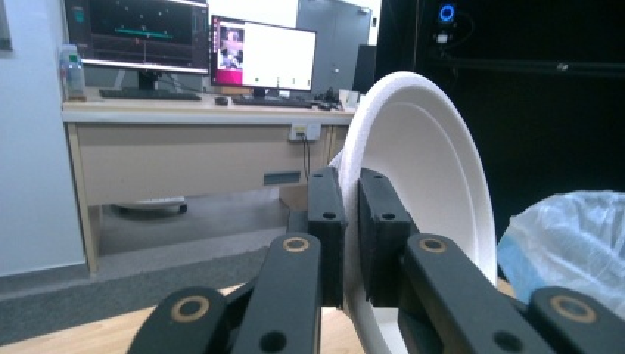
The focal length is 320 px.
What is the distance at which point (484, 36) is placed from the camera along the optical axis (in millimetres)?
1350

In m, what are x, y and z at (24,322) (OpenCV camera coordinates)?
(-1.049, 0.527, 1.156)

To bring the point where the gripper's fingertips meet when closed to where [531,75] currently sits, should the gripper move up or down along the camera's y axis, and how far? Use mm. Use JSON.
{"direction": "up", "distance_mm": 387}

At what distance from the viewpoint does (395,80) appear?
0.15m

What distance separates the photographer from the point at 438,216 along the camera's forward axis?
0.670 feet

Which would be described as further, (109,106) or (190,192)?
(190,192)

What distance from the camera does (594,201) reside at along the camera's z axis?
295 mm

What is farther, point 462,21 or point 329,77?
point 329,77

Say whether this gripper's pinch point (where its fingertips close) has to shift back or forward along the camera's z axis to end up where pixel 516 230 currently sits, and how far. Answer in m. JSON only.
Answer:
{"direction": "forward", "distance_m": 0.165}

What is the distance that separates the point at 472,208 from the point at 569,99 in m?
1.22

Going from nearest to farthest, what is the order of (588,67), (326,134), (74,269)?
(588,67)
(74,269)
(326,134)

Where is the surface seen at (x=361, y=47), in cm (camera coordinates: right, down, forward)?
(36.5, -96.5, 238.6)

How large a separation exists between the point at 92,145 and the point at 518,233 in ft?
4.81

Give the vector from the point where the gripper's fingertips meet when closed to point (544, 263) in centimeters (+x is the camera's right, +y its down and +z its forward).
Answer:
(15.5, 5.4, 11.2)

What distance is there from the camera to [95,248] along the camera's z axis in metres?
1.44

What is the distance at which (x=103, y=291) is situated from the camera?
1339 mm

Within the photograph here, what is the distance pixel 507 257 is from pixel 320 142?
5.013 feet

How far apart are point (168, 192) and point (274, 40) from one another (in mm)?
1027

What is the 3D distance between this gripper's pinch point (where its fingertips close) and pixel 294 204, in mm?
2122

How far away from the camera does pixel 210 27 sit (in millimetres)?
1659

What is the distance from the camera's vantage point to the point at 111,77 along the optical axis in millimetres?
1689

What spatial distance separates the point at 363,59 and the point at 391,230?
8.094 ft

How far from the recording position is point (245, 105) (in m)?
1.65

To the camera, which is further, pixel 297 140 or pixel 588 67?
pixel 297 140

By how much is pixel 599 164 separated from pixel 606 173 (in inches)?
1.34

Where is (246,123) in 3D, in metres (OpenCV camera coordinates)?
(-0.317, -0.258, 1.534)

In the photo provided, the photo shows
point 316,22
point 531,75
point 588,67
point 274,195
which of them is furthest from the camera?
point 316,22
